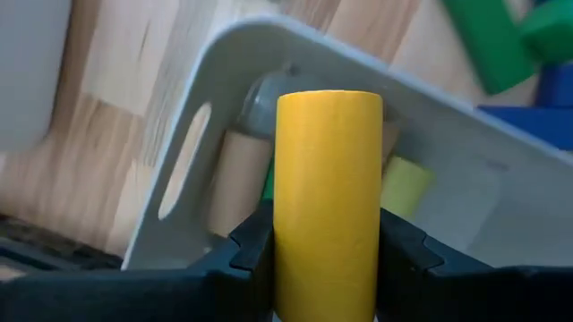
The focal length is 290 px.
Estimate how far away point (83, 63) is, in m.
0.18
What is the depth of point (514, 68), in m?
0.16
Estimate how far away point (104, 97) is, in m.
0.18
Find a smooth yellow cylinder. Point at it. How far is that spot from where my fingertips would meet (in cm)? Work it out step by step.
Where the fingertips would meet: pixel (316, 214), depth ≈ 11.0 cm
Smooth yellow cylinder: pixel (327, 197), depth ≈ 7.3 cm
Ahead = object depth − fingertip depth = 7.3 − 11.0 = -3.7 cm
Right of the fingertips ≈ -0.1 cm
Down from the fingertips ≈ -1.1 cm
Total distance = √(ahead² + right² + down²) = √((-3.7)² + (-0.1)² + (-1.1)²) = 3.9 cm
